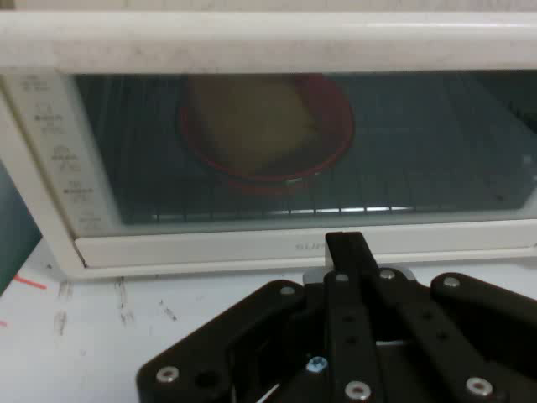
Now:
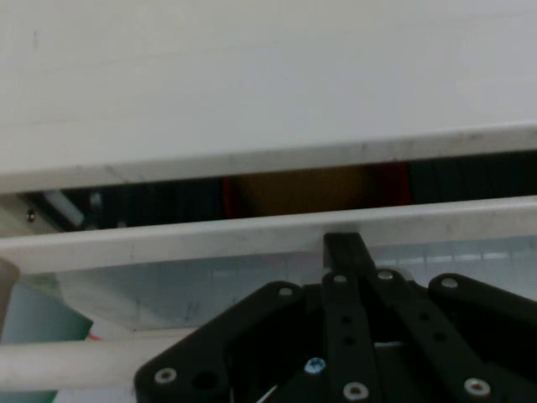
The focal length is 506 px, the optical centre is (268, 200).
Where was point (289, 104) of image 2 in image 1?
out of view
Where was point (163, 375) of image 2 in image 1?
on the gripper
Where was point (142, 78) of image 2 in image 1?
out of view
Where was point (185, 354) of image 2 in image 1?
on the gripper
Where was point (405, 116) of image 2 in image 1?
out of view
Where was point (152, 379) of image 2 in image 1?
on the gripper
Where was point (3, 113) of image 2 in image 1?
out of view
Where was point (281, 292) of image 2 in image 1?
on the gripper
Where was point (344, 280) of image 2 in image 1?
on the gripper
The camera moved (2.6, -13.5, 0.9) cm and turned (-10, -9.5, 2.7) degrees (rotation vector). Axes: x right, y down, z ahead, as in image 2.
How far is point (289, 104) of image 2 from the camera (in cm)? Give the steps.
Match in image 1: out of view, so can't triangulate
Depth by eye ≈ 19.6 cm
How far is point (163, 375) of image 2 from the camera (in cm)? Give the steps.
Match in image 1: it moves with the camera, so can't triangulate
Depth by eye ≈ 10.9 cm
